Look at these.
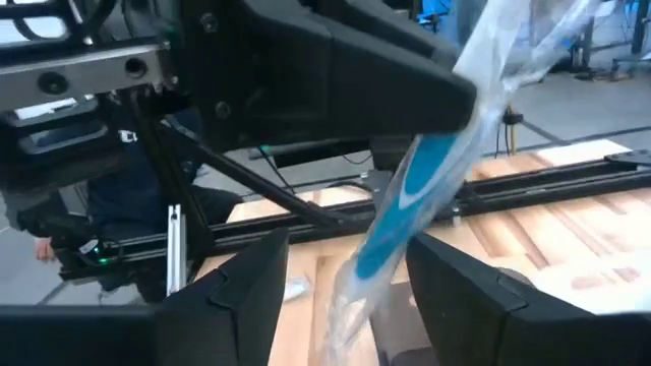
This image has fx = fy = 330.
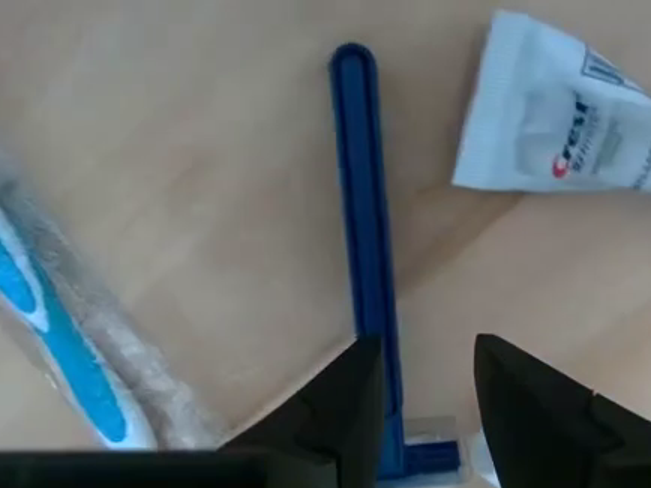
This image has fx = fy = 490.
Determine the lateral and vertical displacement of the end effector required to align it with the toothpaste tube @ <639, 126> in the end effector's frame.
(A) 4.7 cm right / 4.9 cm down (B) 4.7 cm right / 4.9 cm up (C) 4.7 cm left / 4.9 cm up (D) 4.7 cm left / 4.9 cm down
(B)
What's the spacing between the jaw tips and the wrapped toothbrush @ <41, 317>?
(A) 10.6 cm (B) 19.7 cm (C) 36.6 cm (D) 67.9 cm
(A)
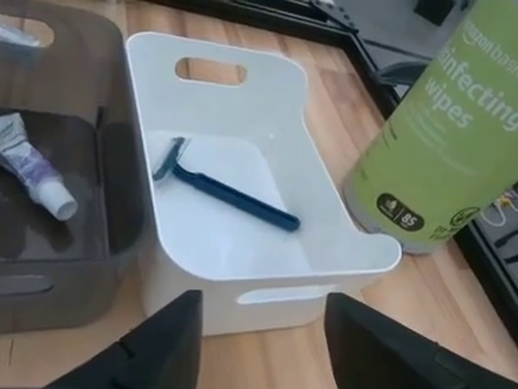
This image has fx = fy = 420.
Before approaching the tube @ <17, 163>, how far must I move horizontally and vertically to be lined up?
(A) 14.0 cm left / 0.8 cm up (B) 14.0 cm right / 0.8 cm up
(A)
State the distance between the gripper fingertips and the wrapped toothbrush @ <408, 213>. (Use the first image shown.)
2.2 cm
